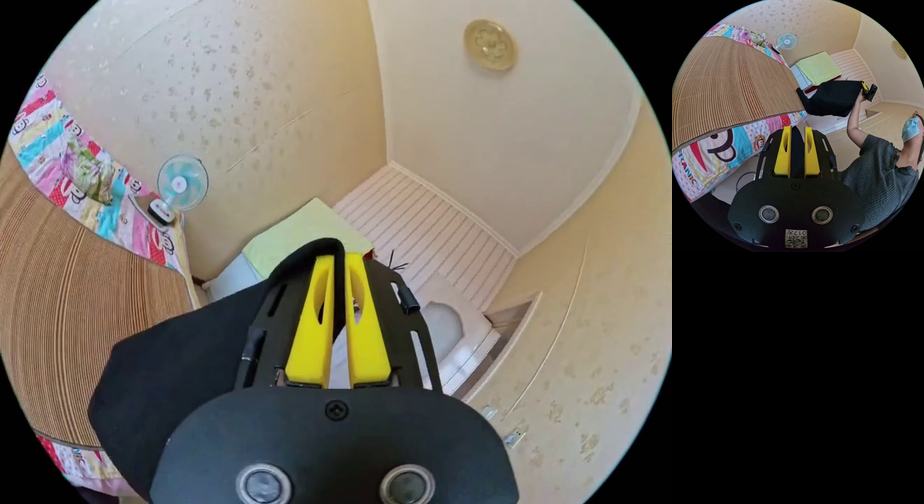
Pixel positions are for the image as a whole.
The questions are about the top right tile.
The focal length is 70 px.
[INFO] distance from camera to the green cloth at (819, 67): 164.8 centimetres.
[INFO] distance from camera to the spot at pixel (750, 87): 32.5 centimetres.
[INFO] distance from camera to the spot at pixel (765, 90): 43.6 centimetres.
[INFO] distance from camera to the spot at pixel (787, 124): 50.0 centimetres.
[INFO] distance from camera to the spot at pixel (843, 121): 215.4 centimetres.
